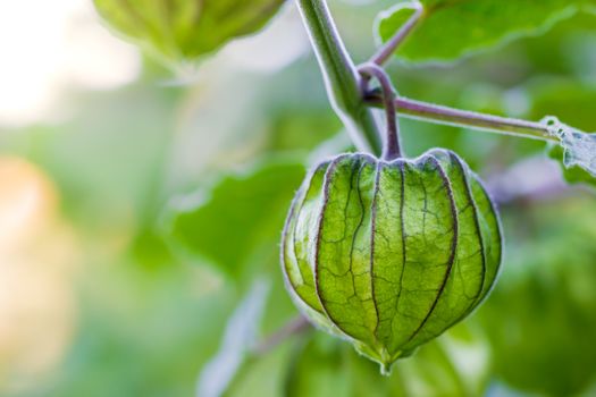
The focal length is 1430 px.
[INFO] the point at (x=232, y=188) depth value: 33.1 cm
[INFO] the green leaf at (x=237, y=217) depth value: 34.1 cm
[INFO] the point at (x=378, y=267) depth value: 21.0 cm
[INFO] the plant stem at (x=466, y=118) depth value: 22.0 cm
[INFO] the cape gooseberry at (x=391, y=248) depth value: 21.0 cm
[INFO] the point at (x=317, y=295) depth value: 21.5 cm
